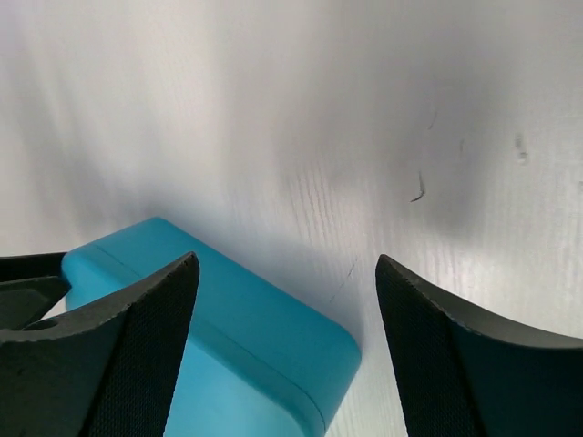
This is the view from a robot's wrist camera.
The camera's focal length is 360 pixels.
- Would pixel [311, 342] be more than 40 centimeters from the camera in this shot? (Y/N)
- N
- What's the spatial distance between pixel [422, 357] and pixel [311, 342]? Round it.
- Around 10 centimeters
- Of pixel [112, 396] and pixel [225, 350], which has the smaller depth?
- Pixel [112, 396]
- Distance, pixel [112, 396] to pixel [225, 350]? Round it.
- Around 10 centimeters
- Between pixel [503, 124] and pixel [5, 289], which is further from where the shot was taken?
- Pixel [5, 289]
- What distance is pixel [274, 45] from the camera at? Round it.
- Around 17 centimeters
